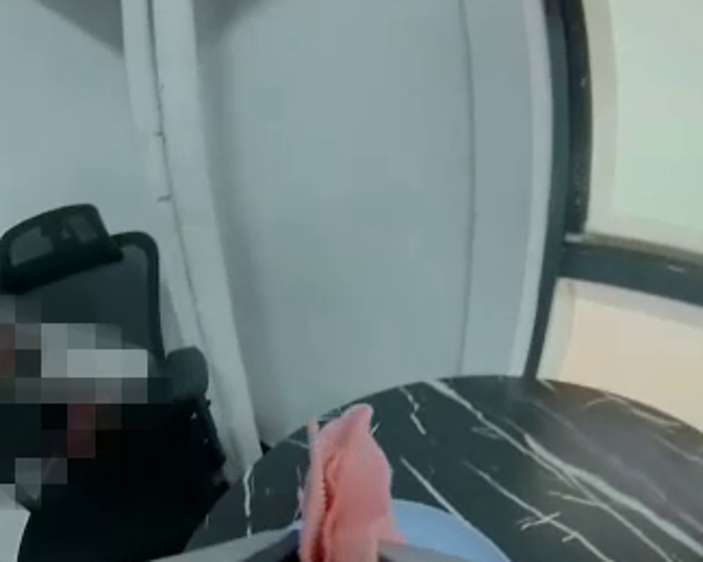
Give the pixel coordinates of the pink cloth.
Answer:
[335,556]

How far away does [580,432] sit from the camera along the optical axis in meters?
0.39

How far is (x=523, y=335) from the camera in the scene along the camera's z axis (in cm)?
60.2

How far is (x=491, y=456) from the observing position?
367mm

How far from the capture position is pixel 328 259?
0.77 meters

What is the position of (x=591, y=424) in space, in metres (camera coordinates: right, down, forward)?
(0.367, 0.193, 0.404)

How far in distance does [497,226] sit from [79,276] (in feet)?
3.21

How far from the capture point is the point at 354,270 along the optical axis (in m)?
0.74

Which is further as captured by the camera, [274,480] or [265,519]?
[274,480]

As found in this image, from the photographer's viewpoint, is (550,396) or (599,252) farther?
(599,252)

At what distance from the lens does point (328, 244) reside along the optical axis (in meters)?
0.76

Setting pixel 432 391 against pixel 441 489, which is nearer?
pixel 441 489

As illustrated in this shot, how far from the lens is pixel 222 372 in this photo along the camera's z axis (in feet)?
2.57

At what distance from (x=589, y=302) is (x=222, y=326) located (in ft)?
2.98

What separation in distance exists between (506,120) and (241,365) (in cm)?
78.1

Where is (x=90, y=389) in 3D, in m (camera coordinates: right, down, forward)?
(-0.125, 0.046, 0.122)

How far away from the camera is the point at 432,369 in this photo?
2.215 ft

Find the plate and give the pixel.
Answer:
(469, 539)

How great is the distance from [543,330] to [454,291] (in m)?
0.32
